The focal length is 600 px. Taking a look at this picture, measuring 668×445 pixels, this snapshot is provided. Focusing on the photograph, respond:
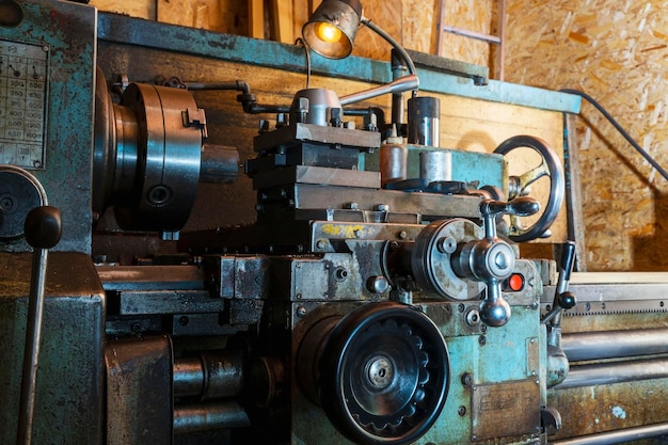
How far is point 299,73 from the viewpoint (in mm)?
2227

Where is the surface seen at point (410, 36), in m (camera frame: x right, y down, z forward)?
(0.45, -1.09, 3.50)

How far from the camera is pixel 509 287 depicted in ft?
3.85

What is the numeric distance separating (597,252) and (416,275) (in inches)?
99.7

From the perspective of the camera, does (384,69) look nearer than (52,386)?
No

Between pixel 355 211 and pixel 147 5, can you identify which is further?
pixel 147 5

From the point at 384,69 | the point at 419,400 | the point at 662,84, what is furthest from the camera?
the point at 662,84

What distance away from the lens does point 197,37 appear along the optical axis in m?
2.00

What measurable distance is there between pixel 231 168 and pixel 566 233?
217cm

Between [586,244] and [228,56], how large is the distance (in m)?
2.21

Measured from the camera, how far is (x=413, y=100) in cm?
177

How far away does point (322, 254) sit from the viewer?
1.02m

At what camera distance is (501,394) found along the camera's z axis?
1.14 metres

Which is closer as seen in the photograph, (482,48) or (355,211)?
(355,211)

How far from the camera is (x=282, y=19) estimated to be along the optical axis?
262 cm

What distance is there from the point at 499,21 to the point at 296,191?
10.3 feet

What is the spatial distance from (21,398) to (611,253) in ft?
10.0

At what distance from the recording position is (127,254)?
1907 millimetres

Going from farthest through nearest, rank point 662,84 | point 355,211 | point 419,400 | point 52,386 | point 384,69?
point 662,84 > point 384,69 > point 355,211 > point 419,400 > point 52,386

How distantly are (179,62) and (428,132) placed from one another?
879mm

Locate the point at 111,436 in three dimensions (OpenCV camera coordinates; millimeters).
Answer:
(-320, 308, 858)

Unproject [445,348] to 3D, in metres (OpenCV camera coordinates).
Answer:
(0.18, 0.20, 0.95)

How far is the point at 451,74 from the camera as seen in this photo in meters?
2.53
